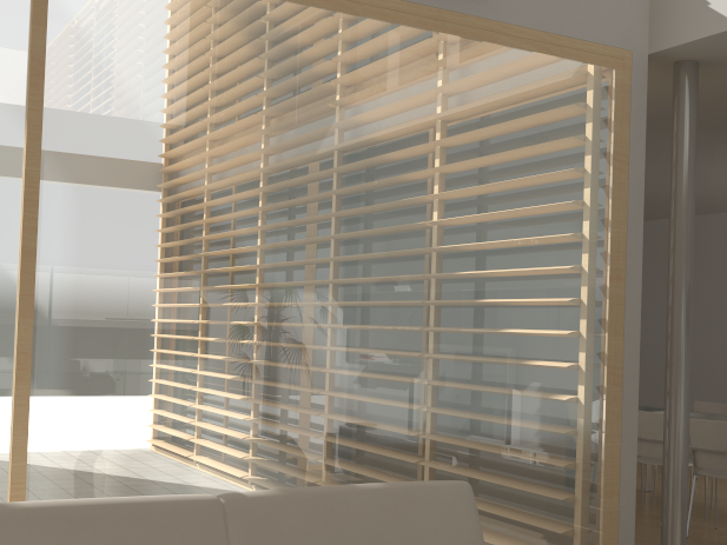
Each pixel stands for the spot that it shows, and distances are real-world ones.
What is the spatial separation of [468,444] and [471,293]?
0.64 metres

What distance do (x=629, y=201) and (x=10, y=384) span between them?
2.83m

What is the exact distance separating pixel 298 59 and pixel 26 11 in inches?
39.2

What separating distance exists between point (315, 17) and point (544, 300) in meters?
1.58

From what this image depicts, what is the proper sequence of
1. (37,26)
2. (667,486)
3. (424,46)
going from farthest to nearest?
1. (667,486)
2. (424,46)
3. (37,26)

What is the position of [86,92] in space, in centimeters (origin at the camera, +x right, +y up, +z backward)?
(-96, 63, -373)

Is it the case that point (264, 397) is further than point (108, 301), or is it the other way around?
point (264, 397)

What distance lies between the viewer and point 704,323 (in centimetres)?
1101

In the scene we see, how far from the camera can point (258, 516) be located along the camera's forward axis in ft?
10.1

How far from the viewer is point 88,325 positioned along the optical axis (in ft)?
12.2

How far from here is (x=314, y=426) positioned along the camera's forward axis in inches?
161

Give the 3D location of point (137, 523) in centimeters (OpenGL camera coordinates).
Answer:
(-62, -70, -293)

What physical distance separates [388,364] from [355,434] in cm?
32

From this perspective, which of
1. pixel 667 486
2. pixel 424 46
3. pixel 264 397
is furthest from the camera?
pixel 667 486

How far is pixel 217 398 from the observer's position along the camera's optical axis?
154 inches

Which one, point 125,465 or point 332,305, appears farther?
point 332,305

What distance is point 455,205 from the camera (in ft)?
14.5

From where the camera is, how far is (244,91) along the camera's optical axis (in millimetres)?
4000

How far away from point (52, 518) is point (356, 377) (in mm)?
1577

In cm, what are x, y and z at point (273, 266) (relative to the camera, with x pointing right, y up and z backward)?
(-34, 2, -403)

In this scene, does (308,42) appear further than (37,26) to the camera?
Yes

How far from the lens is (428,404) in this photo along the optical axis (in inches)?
170

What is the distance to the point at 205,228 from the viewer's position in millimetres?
3913
